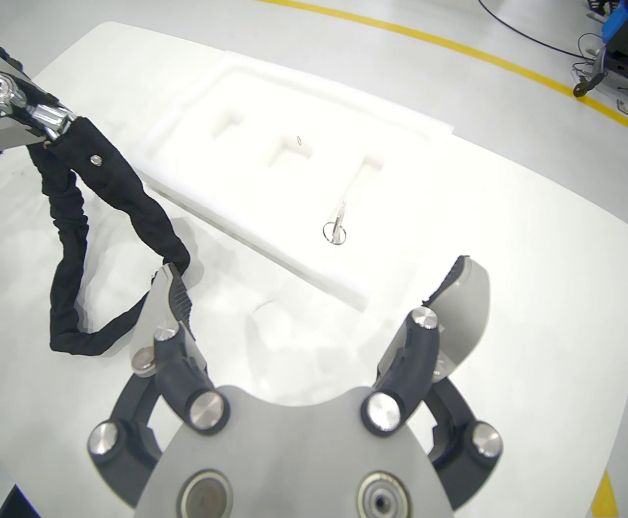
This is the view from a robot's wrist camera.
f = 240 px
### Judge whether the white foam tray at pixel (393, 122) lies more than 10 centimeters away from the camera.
yes

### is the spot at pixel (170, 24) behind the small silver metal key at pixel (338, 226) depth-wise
yes

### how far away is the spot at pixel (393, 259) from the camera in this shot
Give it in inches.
roughly 8.0 inches

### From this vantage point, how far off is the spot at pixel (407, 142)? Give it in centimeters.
roughly 23.7 centimeters

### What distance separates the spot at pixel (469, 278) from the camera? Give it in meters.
roughly 0.080 meters

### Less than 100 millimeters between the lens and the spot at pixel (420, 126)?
no

